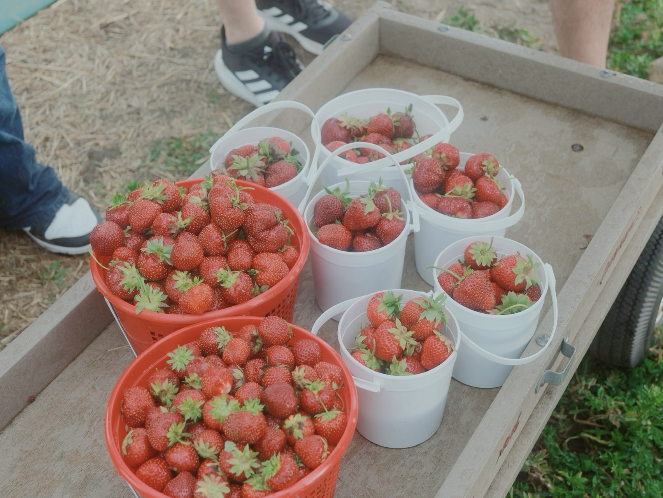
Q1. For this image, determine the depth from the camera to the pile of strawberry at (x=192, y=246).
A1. 101.9 centimeters

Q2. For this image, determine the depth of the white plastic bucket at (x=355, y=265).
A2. 109.8 centimeters

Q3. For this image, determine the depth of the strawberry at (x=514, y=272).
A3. 104.0 centimeters

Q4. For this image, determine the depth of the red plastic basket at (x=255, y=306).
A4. 101.9 centimeters

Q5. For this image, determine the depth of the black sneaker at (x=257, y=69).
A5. 175.1 centimeters

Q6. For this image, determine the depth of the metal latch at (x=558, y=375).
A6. 105.3 centimeters

